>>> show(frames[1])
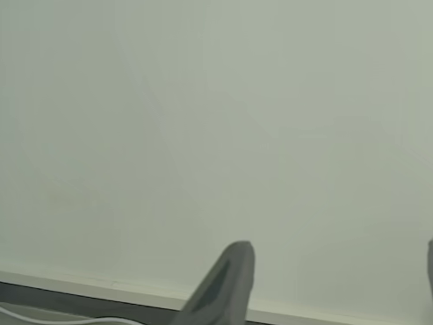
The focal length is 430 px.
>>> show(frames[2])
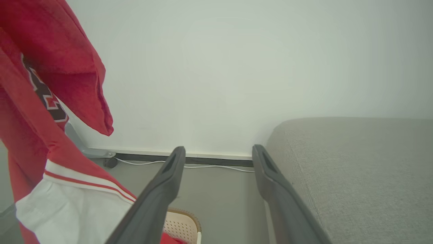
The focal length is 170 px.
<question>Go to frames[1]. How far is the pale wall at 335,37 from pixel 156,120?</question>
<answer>about 24.4 centimeters</answer>
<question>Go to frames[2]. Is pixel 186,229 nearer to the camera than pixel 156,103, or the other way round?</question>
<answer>pixel 186,229</answer>
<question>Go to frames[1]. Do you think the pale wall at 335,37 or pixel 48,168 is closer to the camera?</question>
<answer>the pale wall at 335,37</answer>
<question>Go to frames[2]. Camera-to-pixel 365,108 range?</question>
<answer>about 62.5 centimeters</answer>
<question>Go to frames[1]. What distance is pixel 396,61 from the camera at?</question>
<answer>about 43.1 centimeters</answer>
